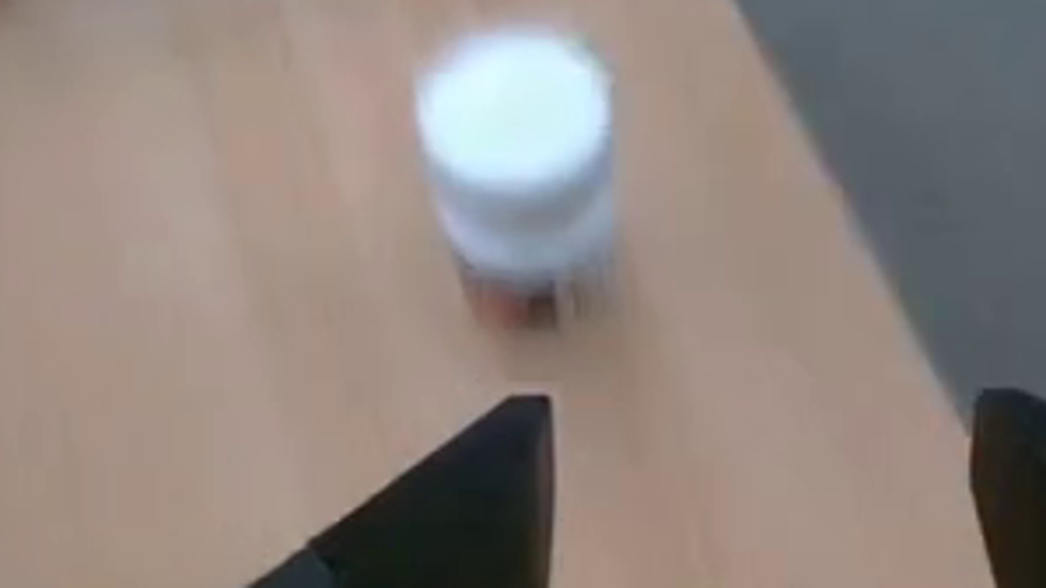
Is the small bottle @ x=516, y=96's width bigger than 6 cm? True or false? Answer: False.
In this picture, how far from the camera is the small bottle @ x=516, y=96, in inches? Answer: 7.8 in.
